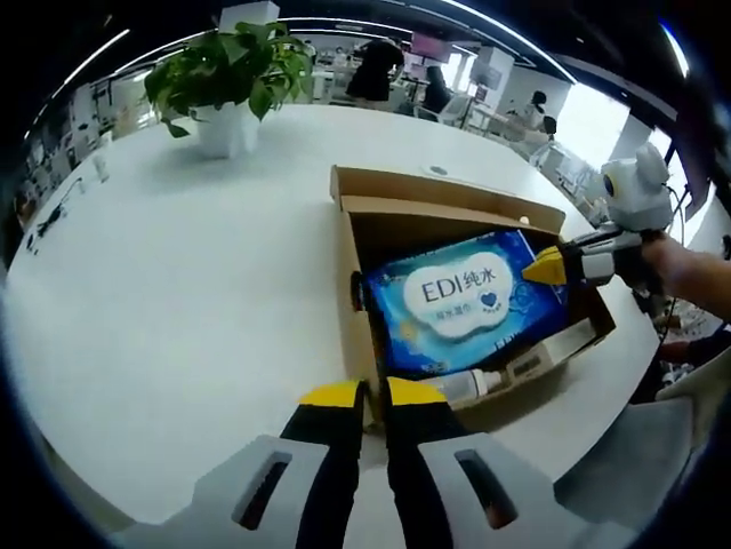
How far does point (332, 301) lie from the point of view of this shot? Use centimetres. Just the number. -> 23.7
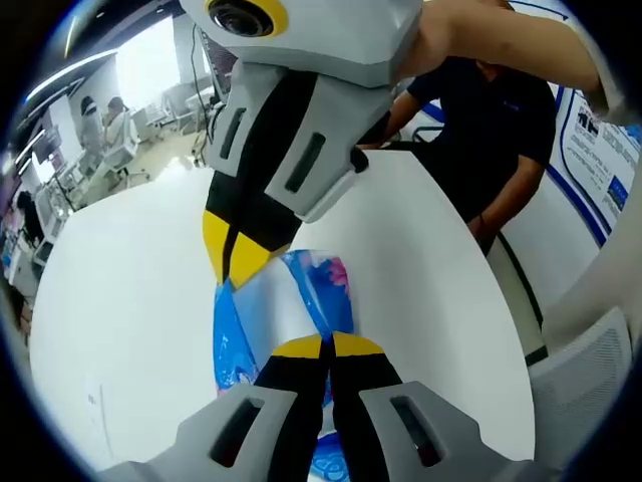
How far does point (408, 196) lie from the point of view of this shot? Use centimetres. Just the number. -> 32.3
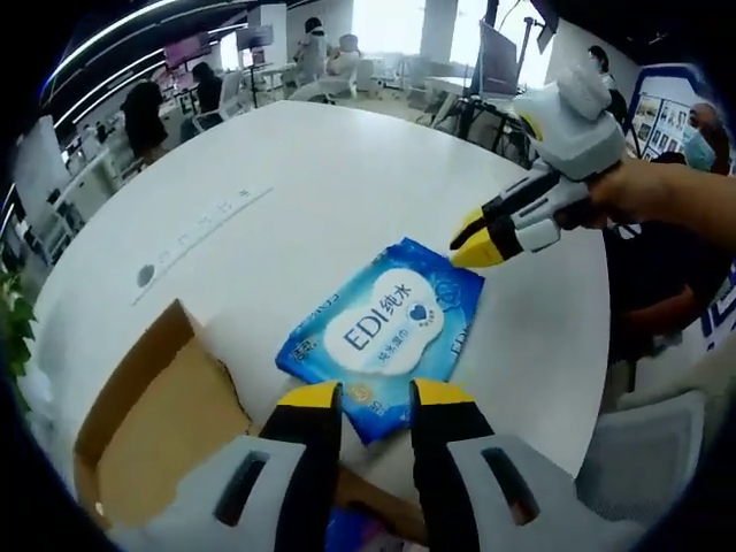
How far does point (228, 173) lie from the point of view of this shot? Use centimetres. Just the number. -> 39.1
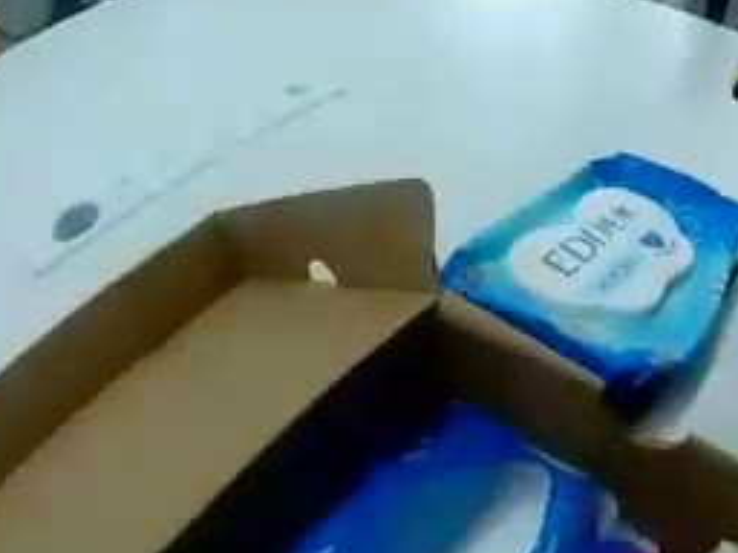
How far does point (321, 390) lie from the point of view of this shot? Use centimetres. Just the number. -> 17.5
